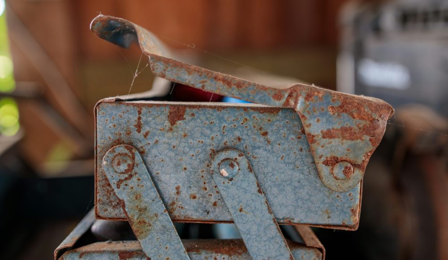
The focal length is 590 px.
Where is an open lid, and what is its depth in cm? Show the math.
Pixel: (314, 106)
Edges: (92, 21), (375, 147)
Size in the image = √((375 - 92)² + (147 - 21)²) = 310 px
Actual size ≈ 11.8 cm
Depth = focal length × actual size / size in the image = 590 × 11.8 / 310 = 22.5 cm
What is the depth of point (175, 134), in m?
0.23
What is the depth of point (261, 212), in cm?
23.6
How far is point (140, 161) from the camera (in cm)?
23.2
